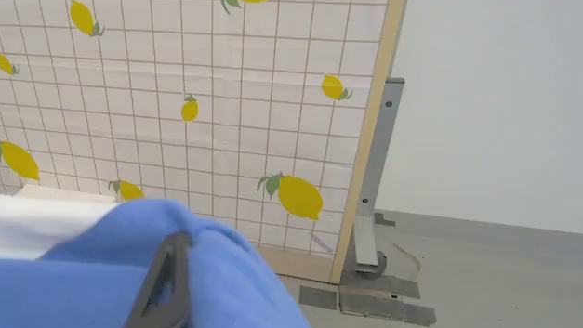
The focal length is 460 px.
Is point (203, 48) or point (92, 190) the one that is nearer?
point (203, 48)

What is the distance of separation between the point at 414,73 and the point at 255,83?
319 millimetres

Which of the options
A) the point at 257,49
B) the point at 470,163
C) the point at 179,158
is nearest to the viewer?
the point at 257,49

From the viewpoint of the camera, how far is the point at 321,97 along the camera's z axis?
771mm

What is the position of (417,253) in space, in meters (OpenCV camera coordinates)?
(0.271, 0.201, 1.102)

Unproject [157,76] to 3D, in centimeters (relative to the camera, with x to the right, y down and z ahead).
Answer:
(-22.6, -15.1, 77.1)

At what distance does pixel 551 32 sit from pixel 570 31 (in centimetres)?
2.6

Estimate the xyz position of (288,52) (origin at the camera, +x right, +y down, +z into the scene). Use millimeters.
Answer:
(-7, -170, 741)

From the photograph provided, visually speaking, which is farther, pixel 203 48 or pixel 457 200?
pixel 457 200

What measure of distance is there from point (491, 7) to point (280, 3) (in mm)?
369

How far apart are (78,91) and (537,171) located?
0.883m

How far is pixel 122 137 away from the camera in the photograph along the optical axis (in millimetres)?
838

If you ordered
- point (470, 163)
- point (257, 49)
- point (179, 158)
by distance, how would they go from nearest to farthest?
1. point (257, 49)
2. point (179, 158)
3. point (470, 163)

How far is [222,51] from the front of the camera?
745mm

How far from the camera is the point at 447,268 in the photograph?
3.509 feet

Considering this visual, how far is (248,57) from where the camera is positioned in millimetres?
747

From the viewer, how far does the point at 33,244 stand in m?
0.113

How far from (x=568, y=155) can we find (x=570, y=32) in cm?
23.4

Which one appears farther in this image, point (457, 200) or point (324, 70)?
point (457, 200)

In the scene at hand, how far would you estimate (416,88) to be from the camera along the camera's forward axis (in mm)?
941

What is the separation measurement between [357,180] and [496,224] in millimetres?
406

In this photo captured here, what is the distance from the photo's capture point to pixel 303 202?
87.0 cm

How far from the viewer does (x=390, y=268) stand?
1.036 m
